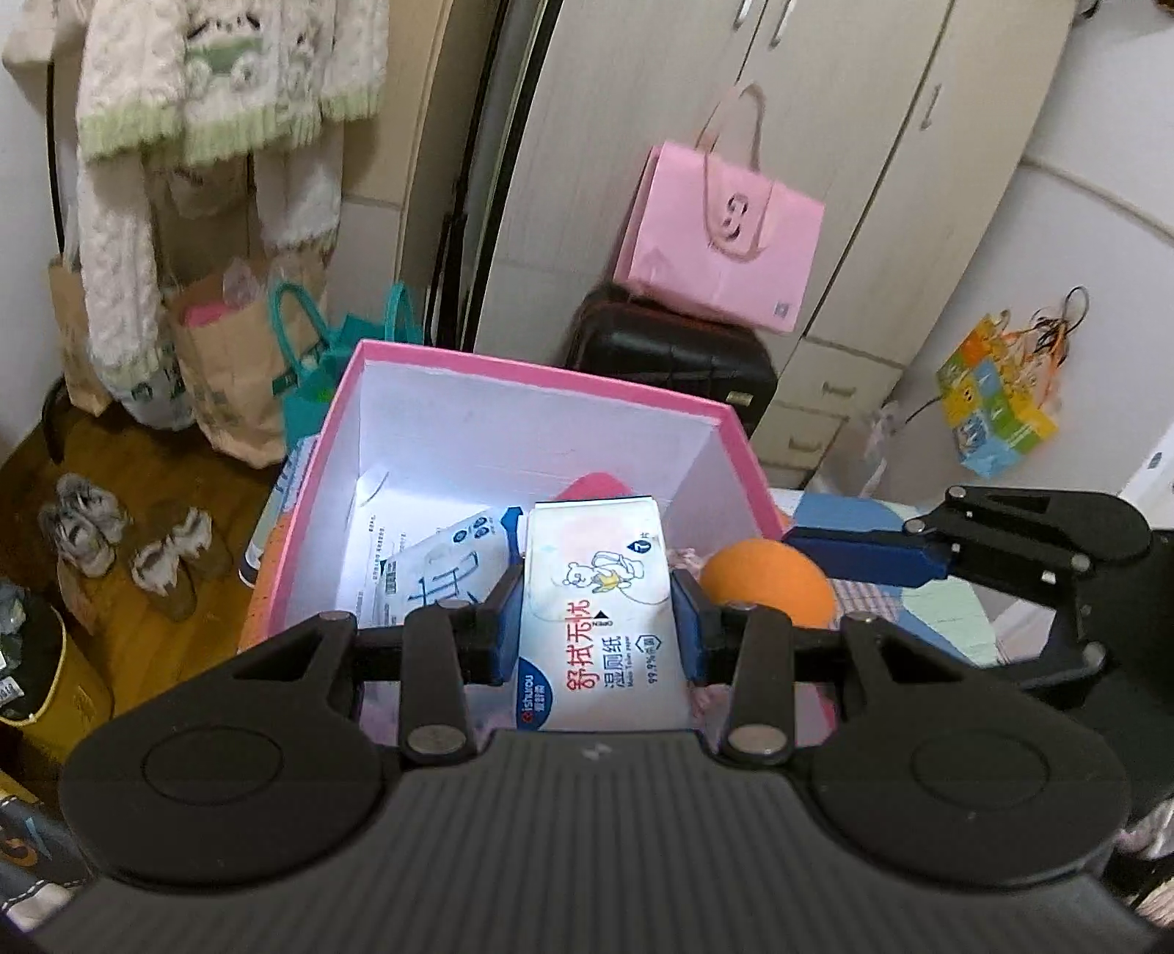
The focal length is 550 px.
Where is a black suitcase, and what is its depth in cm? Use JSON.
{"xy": [621, 339], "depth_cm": 85.4}
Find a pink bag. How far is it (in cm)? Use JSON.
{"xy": [719, 243], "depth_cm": 83.2}
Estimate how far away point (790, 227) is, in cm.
83.5
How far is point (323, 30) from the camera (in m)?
0.562
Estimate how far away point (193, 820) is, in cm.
3.7
